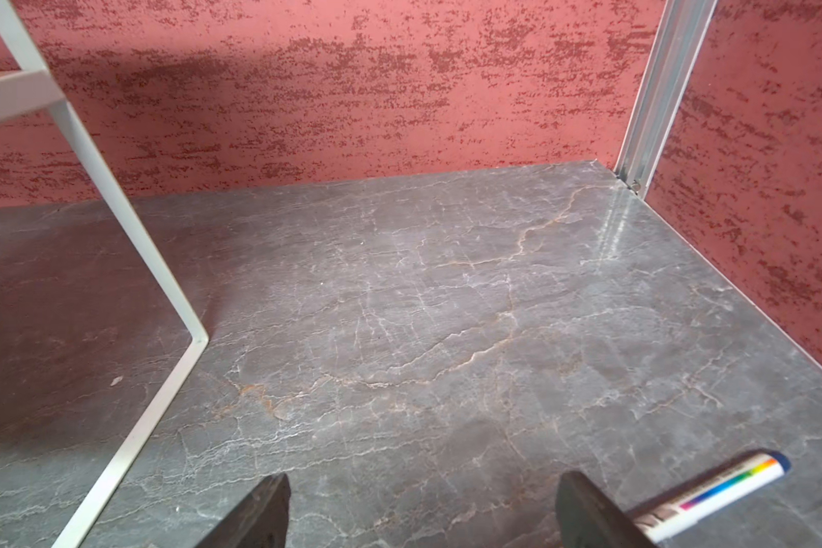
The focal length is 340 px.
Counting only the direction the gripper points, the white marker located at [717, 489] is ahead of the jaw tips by 4.1 centimetres.
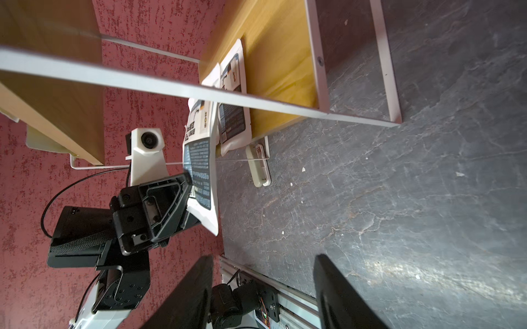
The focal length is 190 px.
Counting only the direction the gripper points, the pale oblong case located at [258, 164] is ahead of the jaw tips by 34.8 centimetres.
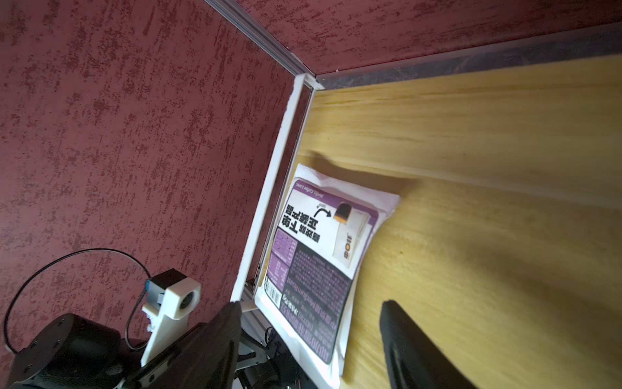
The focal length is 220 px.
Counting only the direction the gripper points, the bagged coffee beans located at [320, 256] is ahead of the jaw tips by 5.3 centimetres.
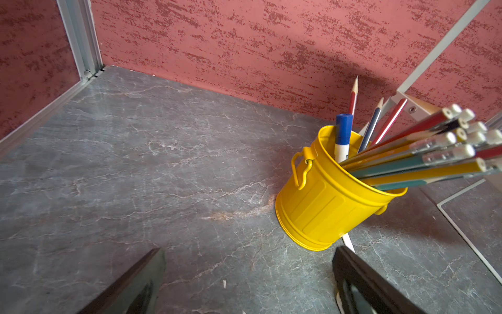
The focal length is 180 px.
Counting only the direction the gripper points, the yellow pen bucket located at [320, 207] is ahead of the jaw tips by 7.6 centimetres.
